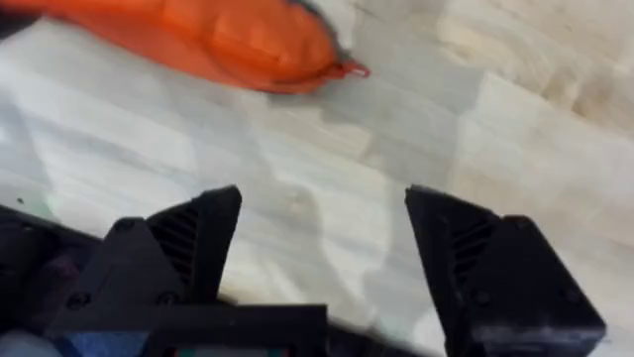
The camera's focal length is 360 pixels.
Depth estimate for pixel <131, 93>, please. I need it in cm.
Close to 35.6 centimetres.

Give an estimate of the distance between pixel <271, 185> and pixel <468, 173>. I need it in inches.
Best guess: 8.3 inches.

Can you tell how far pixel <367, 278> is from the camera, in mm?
Estimated at 472 millimetres.

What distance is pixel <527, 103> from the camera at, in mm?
Around 337 millimetres.

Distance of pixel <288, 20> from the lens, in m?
0.264 metres.

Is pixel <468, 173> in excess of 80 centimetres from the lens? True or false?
False.

